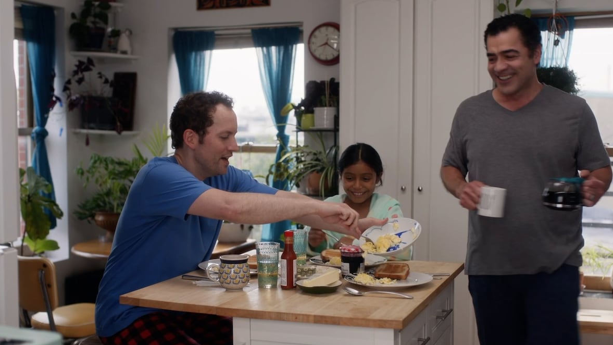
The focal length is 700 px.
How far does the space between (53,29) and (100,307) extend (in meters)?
2.86

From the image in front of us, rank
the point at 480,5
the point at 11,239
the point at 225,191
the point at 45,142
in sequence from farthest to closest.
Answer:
the point at 45,142 → the point at 480,5 → the point at 225,191 → the point at 11,239

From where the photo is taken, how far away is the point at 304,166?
4.29 meters

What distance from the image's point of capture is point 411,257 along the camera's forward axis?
3.08 m

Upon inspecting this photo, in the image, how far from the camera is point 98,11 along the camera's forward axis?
4.78 metres

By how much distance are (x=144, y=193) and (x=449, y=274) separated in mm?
1094

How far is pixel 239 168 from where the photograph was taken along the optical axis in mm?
5044

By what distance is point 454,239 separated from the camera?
3807 mm

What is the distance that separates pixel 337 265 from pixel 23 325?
189cm

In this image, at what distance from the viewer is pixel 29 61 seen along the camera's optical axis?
4.52 m

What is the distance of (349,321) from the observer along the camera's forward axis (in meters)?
1.87

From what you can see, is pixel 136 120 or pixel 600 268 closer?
pixel 600 268

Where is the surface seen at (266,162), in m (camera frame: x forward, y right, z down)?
(4.92, -0.28, -0.07)

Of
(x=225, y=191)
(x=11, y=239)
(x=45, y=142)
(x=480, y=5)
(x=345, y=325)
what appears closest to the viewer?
(x=11, y=239)

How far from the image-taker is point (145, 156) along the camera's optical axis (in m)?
5.02

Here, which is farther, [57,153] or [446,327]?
[57,153]

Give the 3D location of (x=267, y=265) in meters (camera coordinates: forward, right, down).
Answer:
(2.26, -0.13, 0.30)

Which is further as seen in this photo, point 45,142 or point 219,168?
point 45,142

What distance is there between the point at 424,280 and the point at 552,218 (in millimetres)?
469

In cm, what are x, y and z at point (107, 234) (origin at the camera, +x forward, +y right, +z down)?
(457, -129, 40)

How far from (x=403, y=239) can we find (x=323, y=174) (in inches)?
68.2

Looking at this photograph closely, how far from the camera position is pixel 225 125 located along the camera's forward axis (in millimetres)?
2498

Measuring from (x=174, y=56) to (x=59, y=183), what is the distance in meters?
1.19
